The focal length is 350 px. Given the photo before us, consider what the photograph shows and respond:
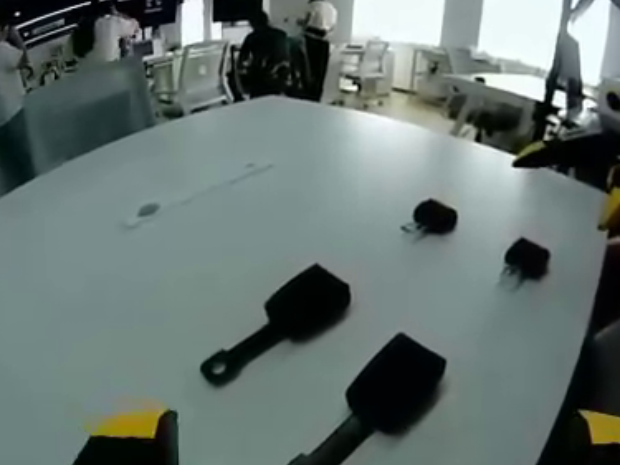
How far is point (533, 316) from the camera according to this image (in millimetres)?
303

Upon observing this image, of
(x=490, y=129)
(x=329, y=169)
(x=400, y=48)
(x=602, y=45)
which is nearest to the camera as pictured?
(x=329, y=169)

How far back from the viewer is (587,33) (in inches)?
95.79

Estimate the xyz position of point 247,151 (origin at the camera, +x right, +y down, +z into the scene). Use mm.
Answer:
(-135, -168, 710)

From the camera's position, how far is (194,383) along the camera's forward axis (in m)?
0.273

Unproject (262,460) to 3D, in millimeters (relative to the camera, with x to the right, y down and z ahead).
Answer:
(-42, 165, 215)

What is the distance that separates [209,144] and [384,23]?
191.67 inches

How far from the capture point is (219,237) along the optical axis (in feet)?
1.487

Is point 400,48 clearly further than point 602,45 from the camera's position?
Yes

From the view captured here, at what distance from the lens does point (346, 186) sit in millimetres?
560

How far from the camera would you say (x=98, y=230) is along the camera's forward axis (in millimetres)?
489

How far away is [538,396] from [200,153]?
28.74 inches

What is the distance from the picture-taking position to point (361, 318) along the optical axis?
326 mm

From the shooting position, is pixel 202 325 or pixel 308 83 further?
pixel 308 83

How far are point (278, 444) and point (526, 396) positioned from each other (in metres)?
0.209

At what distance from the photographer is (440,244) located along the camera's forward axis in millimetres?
418

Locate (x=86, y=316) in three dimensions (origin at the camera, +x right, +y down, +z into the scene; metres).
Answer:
(-0.266, 0.093, 0.339)

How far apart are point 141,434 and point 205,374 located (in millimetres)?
216

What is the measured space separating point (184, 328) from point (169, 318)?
2.5cm

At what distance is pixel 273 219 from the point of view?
0.485 metres

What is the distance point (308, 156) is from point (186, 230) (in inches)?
11.79

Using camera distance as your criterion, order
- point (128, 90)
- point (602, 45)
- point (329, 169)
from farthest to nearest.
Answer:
point (602, 45) → point (128, 90) → point (329, 169)

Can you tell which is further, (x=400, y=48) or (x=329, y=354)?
(x=400, y=48)
